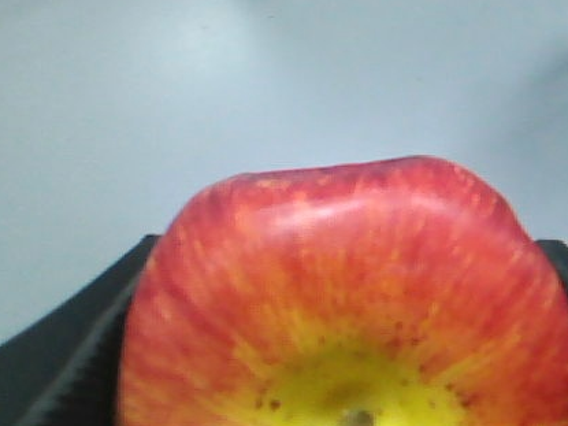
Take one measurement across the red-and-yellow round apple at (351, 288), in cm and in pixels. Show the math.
True size ≈ 3.5 cm
Opposite edges: (351, 165), (351, 415)
Apparent size = 415 − 165 = 250 px
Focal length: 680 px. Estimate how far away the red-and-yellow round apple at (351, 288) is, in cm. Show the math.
Distance from the camera = focal length × true size ÷ apparent size = 680 × 3.5 ÷ 250 = 9.5 cm
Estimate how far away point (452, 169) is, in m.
0.11
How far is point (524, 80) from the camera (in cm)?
125.6
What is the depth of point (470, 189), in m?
0.10
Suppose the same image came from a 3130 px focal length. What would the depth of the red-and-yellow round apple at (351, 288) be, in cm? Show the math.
Distance from the camera = focal length × true size ÷ apparent size = 3130 × 3.5 ÷ 250 = 43.8 cm
